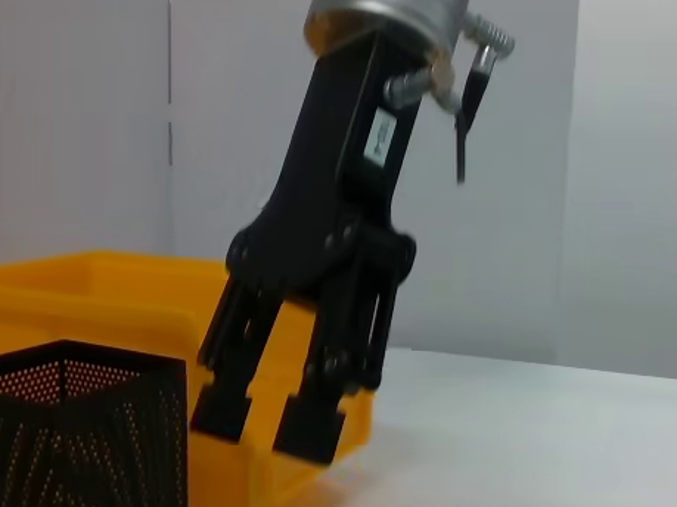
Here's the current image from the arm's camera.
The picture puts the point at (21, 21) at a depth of 26.3 inches.
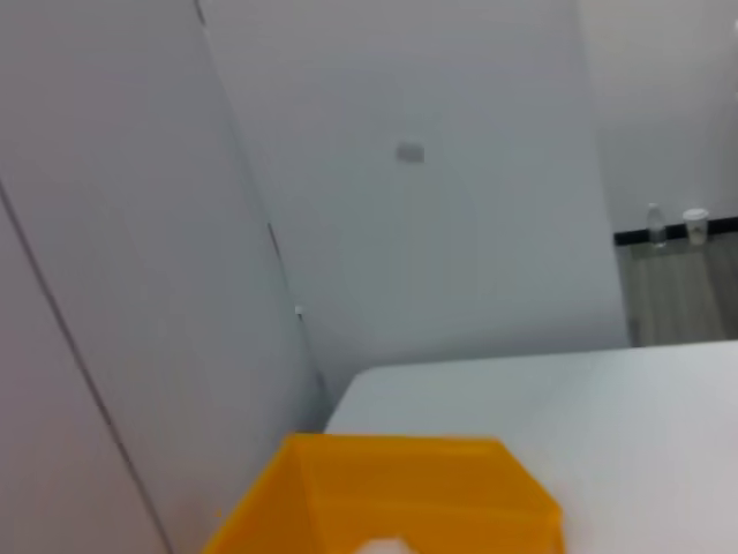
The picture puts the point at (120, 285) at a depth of 21.9 inches.
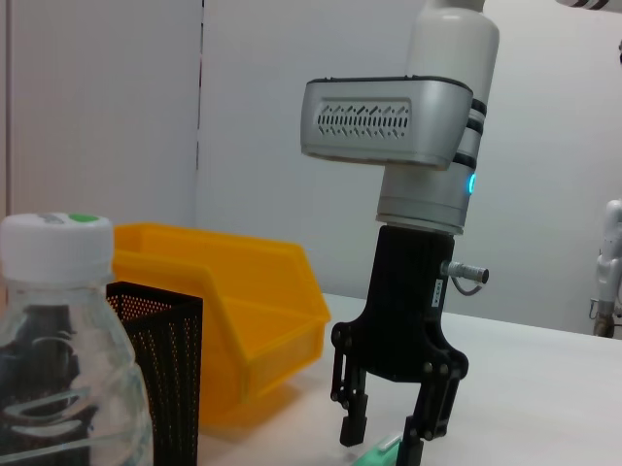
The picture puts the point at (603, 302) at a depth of 84.0 inches.
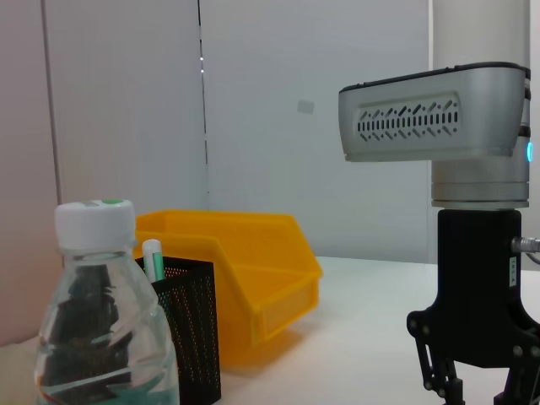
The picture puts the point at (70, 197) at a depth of 24.3 inches.
